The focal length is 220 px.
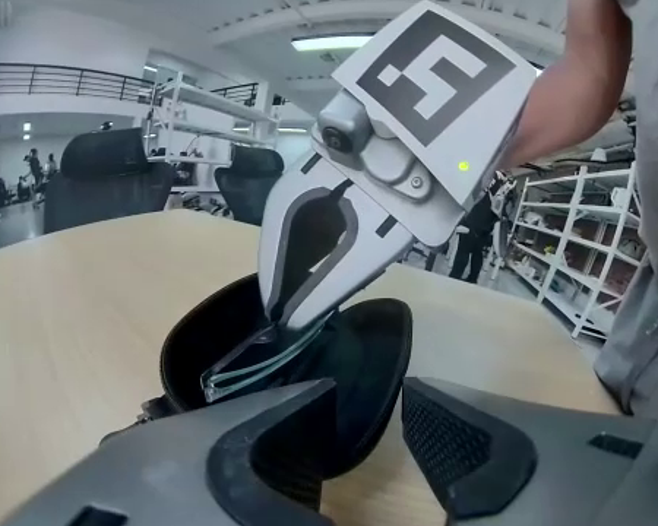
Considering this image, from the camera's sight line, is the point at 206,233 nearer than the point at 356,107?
No

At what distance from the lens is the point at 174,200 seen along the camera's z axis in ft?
8.225

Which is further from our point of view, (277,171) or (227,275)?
(277,171)

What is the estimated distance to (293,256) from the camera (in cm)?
16.0

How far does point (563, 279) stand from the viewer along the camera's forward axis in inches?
84.23

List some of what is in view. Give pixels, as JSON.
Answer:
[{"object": "raised lid", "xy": [369, 352]}]

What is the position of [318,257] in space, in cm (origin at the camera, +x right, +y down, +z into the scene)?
(-0.9, -0.4, 18.7)

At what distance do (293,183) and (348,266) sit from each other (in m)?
0.070

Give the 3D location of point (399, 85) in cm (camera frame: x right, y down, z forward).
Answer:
(3.0, -8.6, 8.6)

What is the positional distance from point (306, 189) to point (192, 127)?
3386mm

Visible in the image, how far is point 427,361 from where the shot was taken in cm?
19.2

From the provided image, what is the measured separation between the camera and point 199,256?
1.160 ft

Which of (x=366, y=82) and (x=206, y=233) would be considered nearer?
(x=366, y=82)

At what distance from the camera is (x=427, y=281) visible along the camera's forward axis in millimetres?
368

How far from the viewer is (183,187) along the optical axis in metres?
2.556

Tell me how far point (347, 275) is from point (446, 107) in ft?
0.340

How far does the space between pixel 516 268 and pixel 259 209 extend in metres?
4.344

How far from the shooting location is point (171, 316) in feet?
0.678
